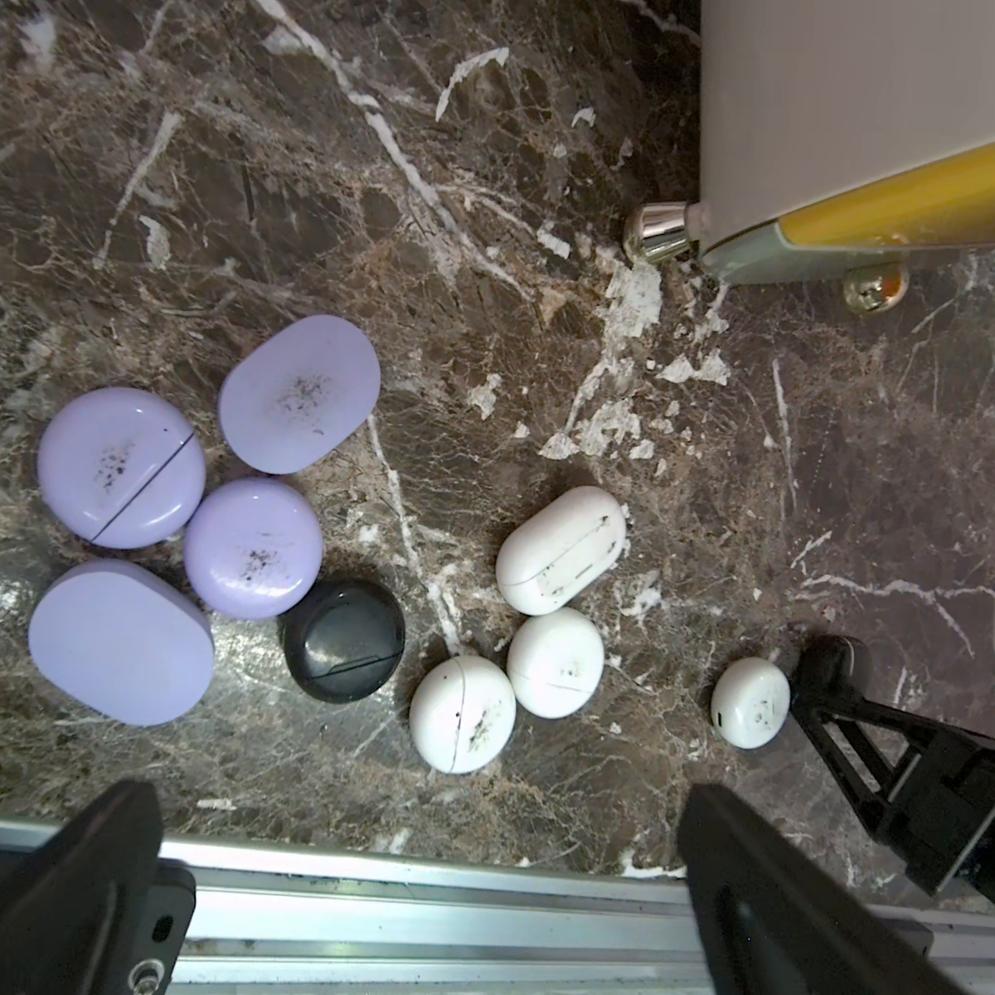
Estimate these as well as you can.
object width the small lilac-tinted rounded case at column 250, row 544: 1.8 in
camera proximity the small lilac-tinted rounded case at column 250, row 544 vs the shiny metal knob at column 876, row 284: the small lilac-tinted rounded case
